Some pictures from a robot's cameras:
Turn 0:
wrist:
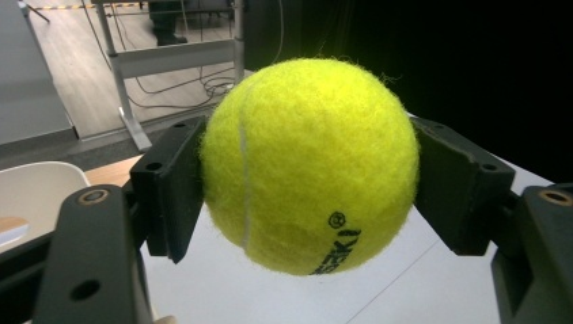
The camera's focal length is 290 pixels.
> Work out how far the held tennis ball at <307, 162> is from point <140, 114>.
200.9 centimetres or so.
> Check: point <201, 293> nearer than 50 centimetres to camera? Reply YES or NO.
YES
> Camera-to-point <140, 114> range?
Somewhere near 183.6 centimetres.
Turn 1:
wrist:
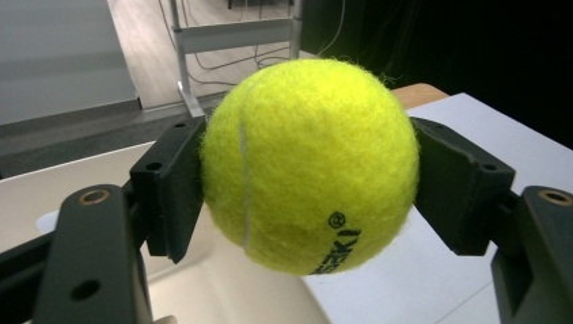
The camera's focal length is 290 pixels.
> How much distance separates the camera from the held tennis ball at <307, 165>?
The camera is 7.7 centimetres from the held tennis ball at <307, 165>.
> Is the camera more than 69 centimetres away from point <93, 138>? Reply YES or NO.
YES
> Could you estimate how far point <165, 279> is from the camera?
It's roughly 28.6 centimetres from the lens.
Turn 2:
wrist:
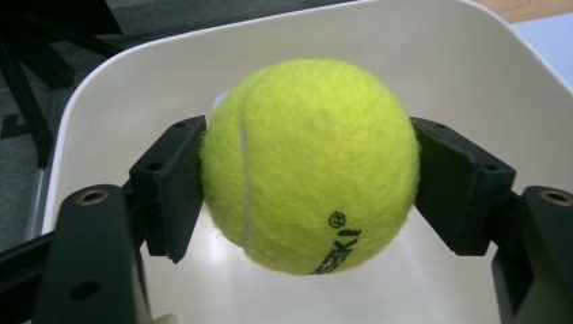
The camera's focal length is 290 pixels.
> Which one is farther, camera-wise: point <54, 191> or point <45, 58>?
Point <45, 58>, I'd say.
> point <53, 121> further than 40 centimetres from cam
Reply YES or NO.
YES
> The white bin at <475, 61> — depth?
The white bin at <475, 61> sits about 13.4 centimetres away.
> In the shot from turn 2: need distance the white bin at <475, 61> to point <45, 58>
Somewhere around 140.0 centimetres.
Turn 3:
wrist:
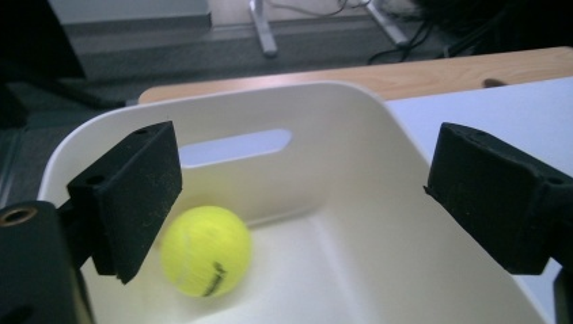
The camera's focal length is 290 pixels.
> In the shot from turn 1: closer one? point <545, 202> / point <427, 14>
Point <545, 202>, I think.
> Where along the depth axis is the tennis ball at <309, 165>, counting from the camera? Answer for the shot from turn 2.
It's 7.8 centimetres away.
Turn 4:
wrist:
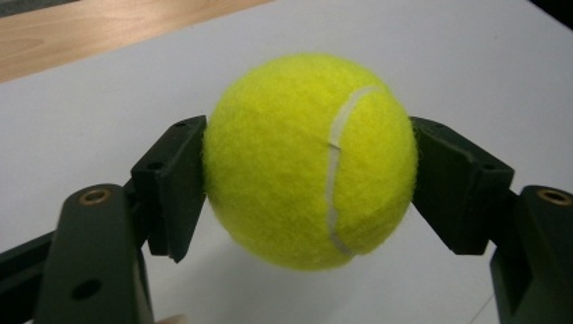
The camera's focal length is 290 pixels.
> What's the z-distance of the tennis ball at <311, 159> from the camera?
Roughly 7.7 centimetres.
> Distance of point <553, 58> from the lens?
Looks like 33.5 centimetres.
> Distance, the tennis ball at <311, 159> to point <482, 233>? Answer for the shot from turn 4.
Around 5.3 centimetres.
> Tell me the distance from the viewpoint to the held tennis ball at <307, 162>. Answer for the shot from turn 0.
Estimated at 7.6 centimetres.
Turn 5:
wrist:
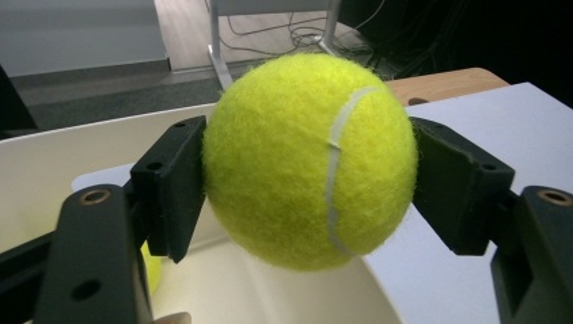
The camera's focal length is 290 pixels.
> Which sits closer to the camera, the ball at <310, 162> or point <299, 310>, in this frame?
I'd say the ball at <310, 162>.
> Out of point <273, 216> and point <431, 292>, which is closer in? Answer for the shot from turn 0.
The closer one is point <273, 216>.
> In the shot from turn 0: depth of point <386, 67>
Close to 142.6 centimetres.
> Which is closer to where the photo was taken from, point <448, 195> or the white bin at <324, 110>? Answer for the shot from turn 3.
Point <448, 195> is nearer the lens.
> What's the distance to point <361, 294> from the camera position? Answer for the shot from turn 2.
I'd say 20.1 centimetres.
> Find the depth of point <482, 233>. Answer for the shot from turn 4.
It's roughly 8.2 centimetres from the lens.
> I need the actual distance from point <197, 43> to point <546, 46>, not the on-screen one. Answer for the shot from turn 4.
Estimated: 39.5 centimetres.
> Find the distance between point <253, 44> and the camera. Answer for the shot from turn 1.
186.3 centimetres.
